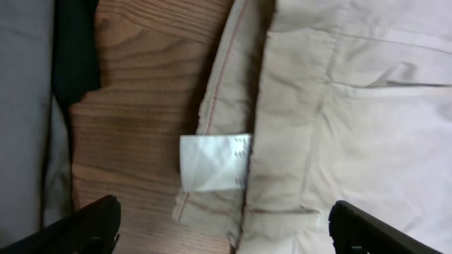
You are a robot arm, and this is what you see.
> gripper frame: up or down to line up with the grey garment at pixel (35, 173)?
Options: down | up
down
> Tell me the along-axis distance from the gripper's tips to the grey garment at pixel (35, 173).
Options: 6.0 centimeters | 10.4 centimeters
6.0 centimeters
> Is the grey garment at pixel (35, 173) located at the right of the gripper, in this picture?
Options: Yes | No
No
